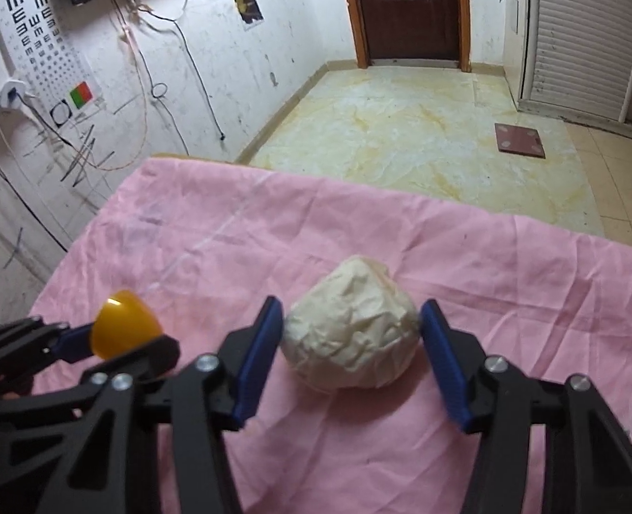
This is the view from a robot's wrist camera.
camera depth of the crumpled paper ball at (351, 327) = 105 mm
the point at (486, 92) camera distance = 1556 mm
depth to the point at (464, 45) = 1615 mm
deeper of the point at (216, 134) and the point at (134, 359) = the point at (216, 134)
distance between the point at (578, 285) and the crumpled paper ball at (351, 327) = 112 mm
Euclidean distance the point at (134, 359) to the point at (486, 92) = 2188 mm
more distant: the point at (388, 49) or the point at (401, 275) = the point at (388, 49)
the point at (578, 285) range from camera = 104 mm
